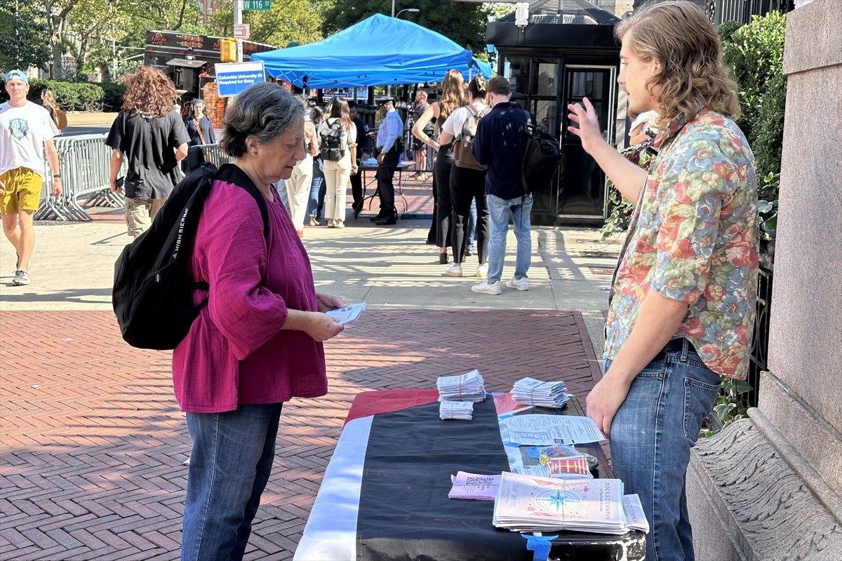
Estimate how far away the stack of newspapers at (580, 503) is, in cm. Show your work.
Edge pixels: (494, 500), (643, 510)
True span ≈ 36.6 cm
Apparent span = sqrt((643 - 494)^2 + (510 - 500)^2) = 149 px
Focal length ≈ 920 px
Depth = focal length * true span / apparent span = 920 * 36.6 / 149 = 226.0 cm
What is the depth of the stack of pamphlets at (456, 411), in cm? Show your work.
Edge pixels: (439, 410), (473, 410)
True span ≈ 11.9 cm
Apparent span = 473 - 439 = 34 px
Depth = focal length * true span / apparent span = 920 * 11.9 / 34 = 322.0 cm
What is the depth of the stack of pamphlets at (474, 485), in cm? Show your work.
Edge pixels: (451, 480), (499, 485)
True span ≈ 13.2 cm
Apparent span = sqrt((499 - 451)^2 + (485 - 480)^2) = 48 px
Depth = focal length * true span / apparent span = 920 * 13.2 / 48 = 253.0 cm
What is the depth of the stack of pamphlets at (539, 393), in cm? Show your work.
Edge pixels: (510, 391), (568, 397)
True span ≈ 21.6 cm
Apparent span = sqrt((568 - 510)^2 + (397 - 391)^2) = 58 px
Depth = focal length * true span / apparent span = 920 * 21.6 / 58 = 342.6 cm
